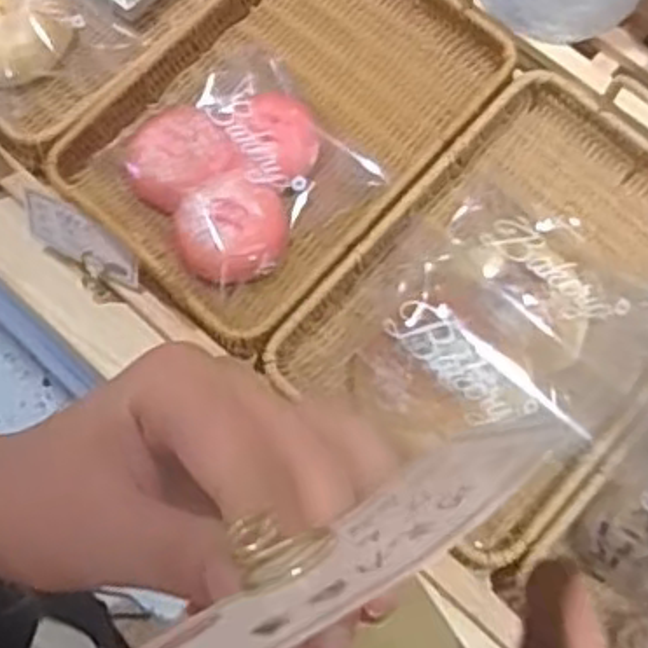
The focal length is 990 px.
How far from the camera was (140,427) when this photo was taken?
24.0 cm

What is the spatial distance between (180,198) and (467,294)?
0.203 m

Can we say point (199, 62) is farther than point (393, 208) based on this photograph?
Yes

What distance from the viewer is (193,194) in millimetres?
669

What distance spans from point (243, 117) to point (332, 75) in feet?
0.314

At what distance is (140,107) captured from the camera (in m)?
0.728

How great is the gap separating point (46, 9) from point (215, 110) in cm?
14.4

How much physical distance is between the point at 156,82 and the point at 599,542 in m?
0.442

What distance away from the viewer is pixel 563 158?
715mm

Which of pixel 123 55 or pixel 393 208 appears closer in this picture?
pixel 393 208

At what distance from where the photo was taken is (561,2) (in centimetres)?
72.7

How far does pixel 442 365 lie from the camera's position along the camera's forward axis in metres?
0.595

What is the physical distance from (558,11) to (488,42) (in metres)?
0.072

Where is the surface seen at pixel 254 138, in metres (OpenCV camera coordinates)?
(-0.048, -0.128, 0.676)

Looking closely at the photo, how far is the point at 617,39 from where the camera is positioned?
2.557 feet

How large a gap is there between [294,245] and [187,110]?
125 millimetres

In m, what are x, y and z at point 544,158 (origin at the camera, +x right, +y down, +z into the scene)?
(0.159, -0.121, 0.714)

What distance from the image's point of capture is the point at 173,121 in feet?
2.292

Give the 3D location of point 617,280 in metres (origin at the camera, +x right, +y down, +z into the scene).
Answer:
(0.191, -0.030, 0.651)

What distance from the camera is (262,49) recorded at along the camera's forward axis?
72.9cm

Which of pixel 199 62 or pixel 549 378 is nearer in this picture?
pixel 549 378
